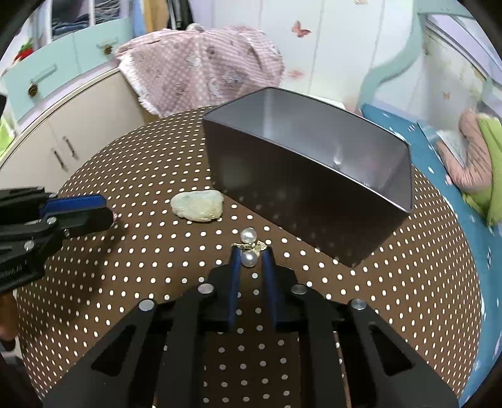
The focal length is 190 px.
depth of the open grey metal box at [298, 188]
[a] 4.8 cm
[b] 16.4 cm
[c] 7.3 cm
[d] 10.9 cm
d

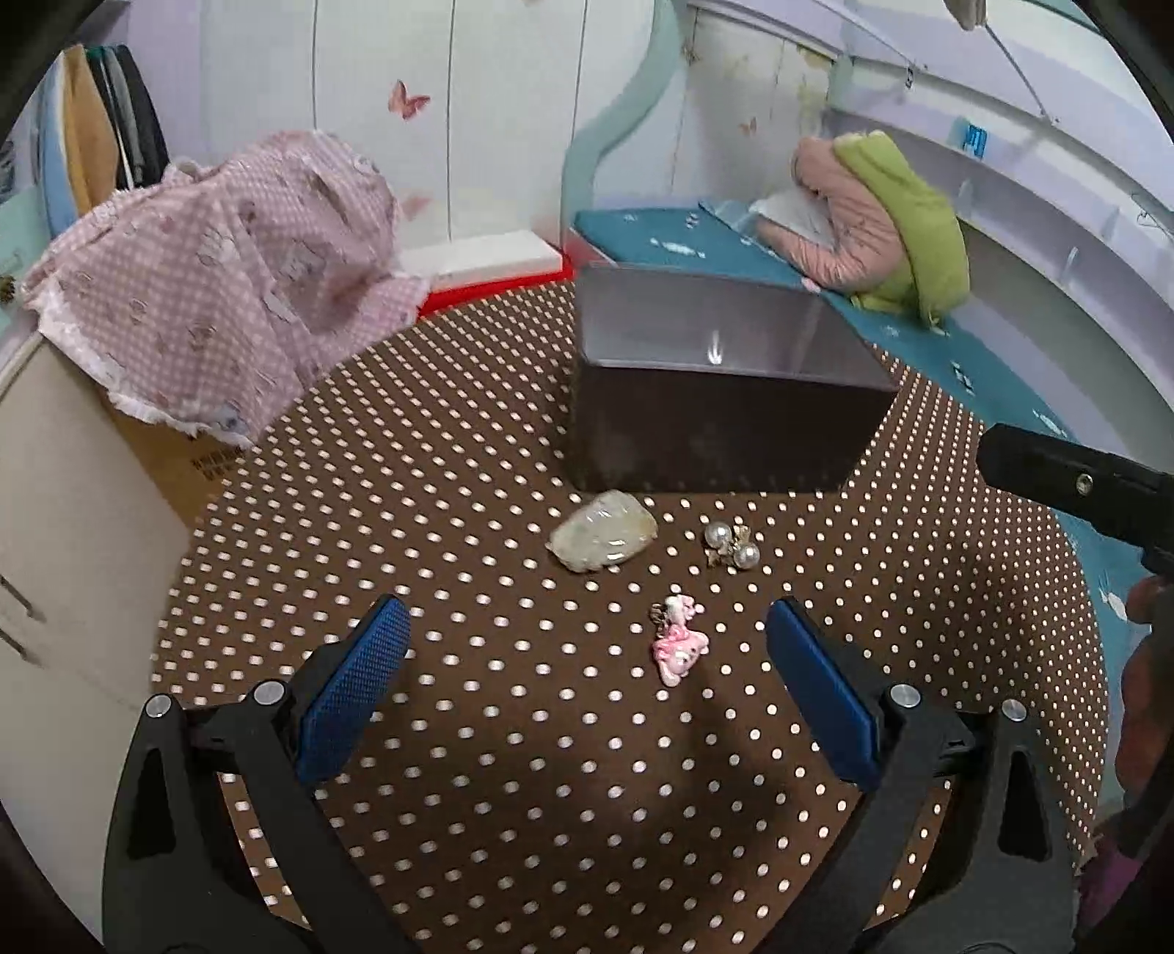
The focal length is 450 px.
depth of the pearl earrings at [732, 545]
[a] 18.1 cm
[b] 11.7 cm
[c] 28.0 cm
a

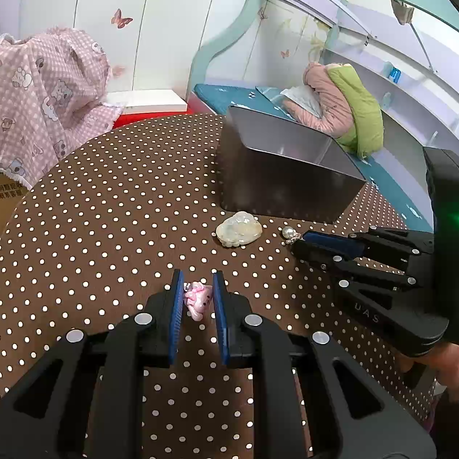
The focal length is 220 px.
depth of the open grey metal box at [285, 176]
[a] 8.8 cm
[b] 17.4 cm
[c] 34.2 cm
b

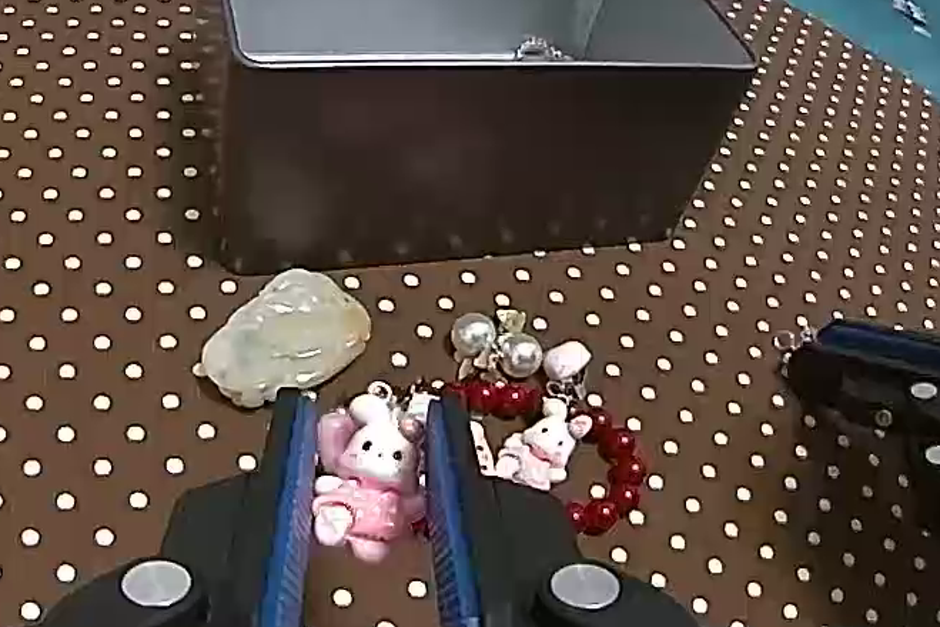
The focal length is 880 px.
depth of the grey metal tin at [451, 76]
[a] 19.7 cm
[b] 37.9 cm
a

